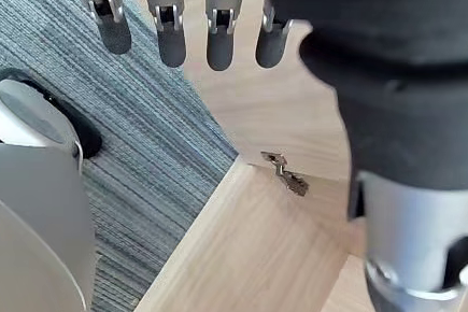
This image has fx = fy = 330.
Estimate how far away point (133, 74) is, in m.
0.61
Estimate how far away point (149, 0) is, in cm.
14.6
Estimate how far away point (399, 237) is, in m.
0.06
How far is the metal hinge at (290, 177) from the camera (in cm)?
58.9
